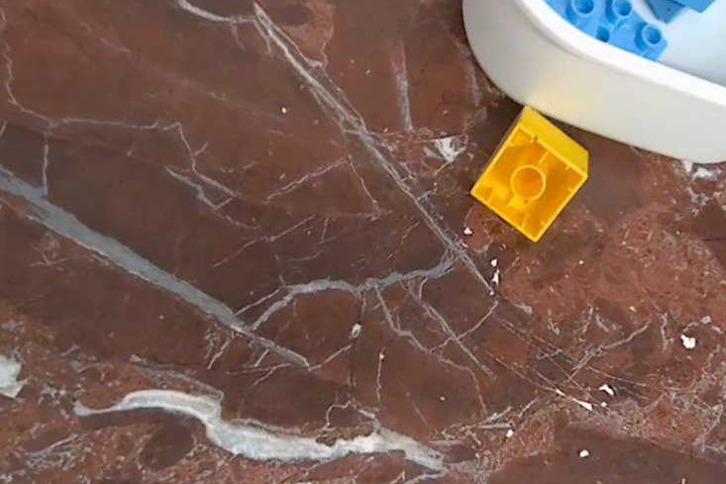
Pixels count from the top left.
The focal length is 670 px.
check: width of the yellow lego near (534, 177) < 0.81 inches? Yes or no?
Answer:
No.
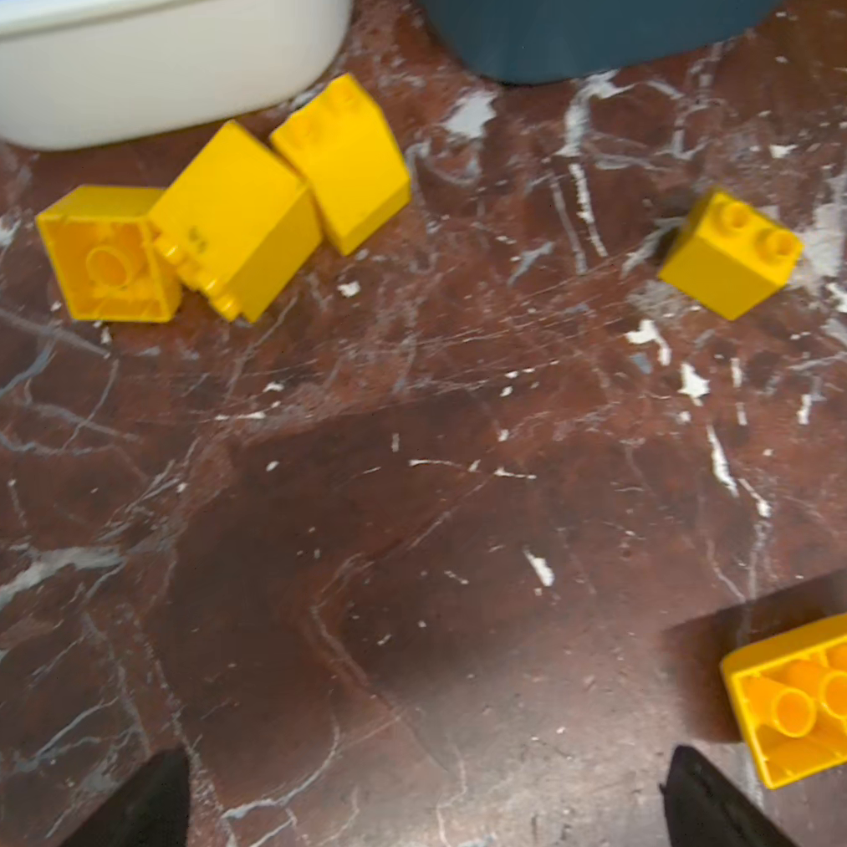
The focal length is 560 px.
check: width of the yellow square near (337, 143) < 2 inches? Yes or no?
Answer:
Yes.
